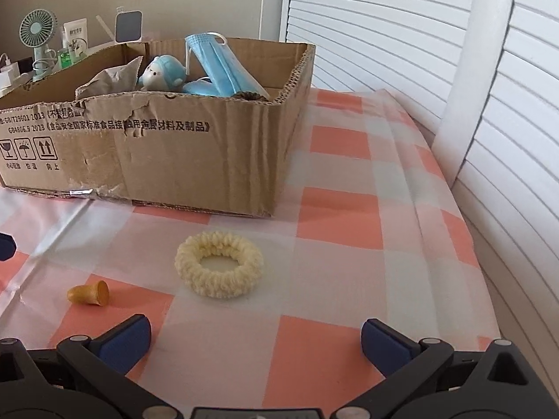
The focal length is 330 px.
The distance between the camera and the small blue-hooded toy comes out to 310mm.
To grasp the cream scrunchie, the gripper must open about 47mm.
The small blue-hooded toy at (164,74) and the cream scrunchie at (206,282) sit about 262mm from each other.
